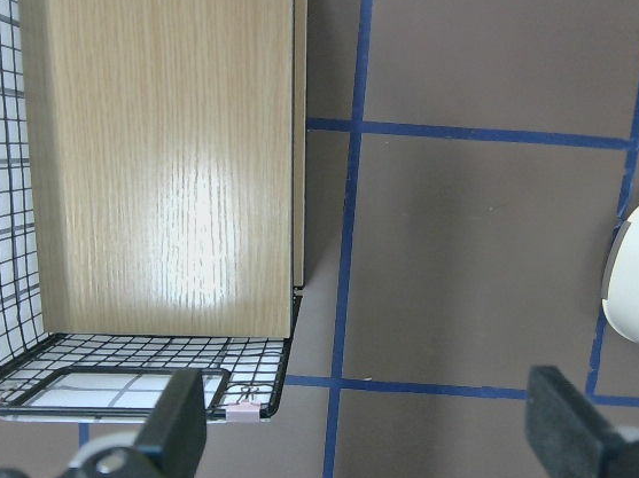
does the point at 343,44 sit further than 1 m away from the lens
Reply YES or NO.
NO
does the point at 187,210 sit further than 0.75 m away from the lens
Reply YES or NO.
NO
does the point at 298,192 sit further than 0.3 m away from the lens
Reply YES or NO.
YES
